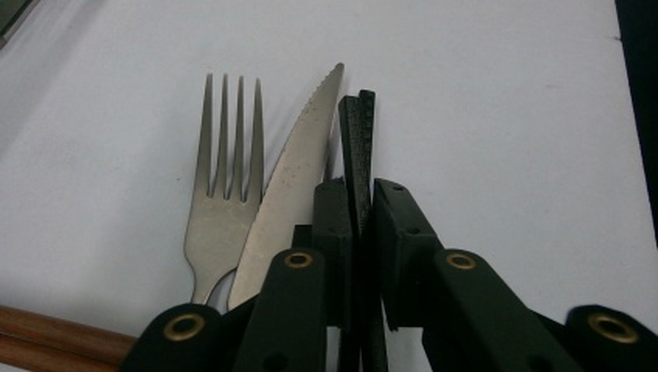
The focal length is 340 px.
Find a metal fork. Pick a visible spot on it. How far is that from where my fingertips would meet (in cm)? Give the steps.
Where the fingertips would meet: at (359, 205), depth ≈ 11.2 cm
Metal fork: at (222, 213), depth ≈ 11.2 cm
Ahead = object depth − fingertip depth = 11.2 − 11.2 = 0.0 cm
Right of the fingertips ≈ -4.5 cm
Down from the fingertips ≈ 0.3 cm
Total distance = √(ahead² + right² + down²) = √(0.0² + (-4.5)² + 0.3²) = 4.5 cm
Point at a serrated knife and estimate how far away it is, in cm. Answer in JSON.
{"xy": [286, 205], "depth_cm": 11.1}
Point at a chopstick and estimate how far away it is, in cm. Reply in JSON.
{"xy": [38, 335], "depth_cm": 8.6}
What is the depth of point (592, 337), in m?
0.051
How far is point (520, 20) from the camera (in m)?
0.149
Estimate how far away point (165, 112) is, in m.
0.129
